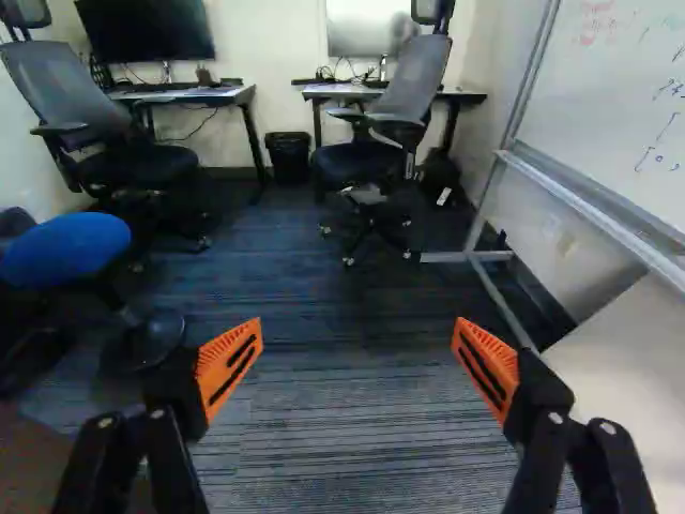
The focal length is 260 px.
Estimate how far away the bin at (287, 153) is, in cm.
212.0
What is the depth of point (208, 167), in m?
2.41
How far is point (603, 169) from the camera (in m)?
0.66
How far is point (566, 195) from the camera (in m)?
0.74
